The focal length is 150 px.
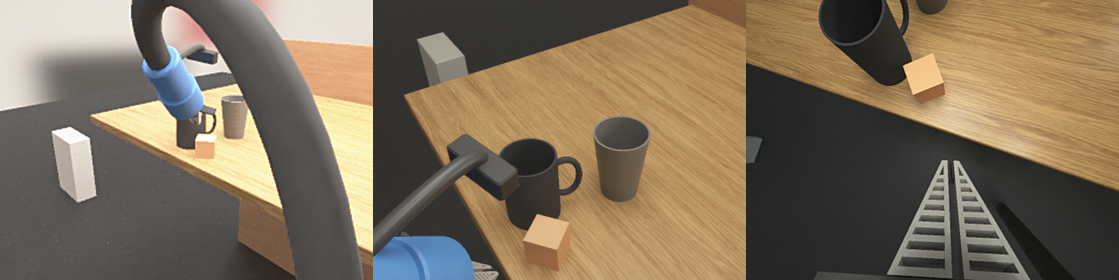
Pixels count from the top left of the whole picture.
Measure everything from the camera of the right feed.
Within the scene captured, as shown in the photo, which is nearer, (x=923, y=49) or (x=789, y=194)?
(x=923, y=49)

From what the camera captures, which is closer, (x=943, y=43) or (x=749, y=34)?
(x=943, y=43)

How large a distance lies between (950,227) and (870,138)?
98.4 centimetres

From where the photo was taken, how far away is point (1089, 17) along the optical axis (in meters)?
0.235

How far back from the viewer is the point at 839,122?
53.03 inches

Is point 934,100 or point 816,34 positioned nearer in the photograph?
point 934,100

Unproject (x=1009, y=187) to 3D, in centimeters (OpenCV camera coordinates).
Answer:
(58.3, 35.8, 111.5)

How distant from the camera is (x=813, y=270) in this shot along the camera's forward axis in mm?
1300

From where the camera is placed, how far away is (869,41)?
169mm

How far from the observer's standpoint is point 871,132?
1297 millimetres

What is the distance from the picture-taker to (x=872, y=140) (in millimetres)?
1292

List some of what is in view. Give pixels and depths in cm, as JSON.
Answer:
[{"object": "mug", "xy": [875, 47], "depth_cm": 18.1}, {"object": "cube", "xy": [924, 78], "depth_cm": 21.7}]

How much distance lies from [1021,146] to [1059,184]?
1.178m

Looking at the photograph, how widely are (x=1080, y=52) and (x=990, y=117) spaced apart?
170 mm

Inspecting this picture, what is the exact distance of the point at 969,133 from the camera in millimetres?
250

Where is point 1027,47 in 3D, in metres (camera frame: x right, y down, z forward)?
(0.156, -0.152, 0.245)

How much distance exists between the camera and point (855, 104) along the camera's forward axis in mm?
1335

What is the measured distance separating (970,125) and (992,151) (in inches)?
38.90
